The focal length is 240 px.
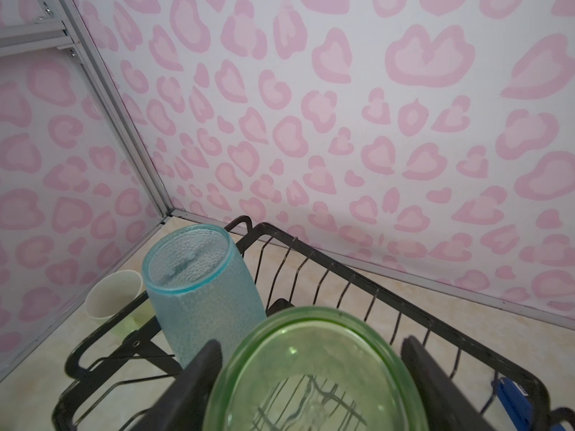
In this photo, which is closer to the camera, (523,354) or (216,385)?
(216,385)

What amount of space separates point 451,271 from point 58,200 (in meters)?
0.802

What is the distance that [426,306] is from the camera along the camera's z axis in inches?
17.31

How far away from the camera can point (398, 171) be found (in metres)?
0.390

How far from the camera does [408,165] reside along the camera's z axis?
1.240ft

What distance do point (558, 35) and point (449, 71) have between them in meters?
0.100

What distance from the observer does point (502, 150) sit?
309mm

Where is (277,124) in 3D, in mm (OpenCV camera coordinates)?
(-16, -152, 435)

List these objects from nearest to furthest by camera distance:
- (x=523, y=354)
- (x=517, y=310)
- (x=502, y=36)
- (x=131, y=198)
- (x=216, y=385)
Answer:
(x=216, y=385) → (x=502, y=36) → (x=523, y=354) → (x=517, y=310) → (x=131, y=198)

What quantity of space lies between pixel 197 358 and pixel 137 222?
2.337ft

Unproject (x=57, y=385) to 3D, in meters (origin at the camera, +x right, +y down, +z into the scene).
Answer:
(-0.368, 0.256, 0.420)

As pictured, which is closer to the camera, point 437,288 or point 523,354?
point 523,354

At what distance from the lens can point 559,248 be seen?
0.348 meters

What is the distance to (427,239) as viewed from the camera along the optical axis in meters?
0.443

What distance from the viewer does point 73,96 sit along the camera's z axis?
507 mm

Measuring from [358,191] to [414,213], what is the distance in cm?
10.6

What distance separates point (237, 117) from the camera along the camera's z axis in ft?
1.514
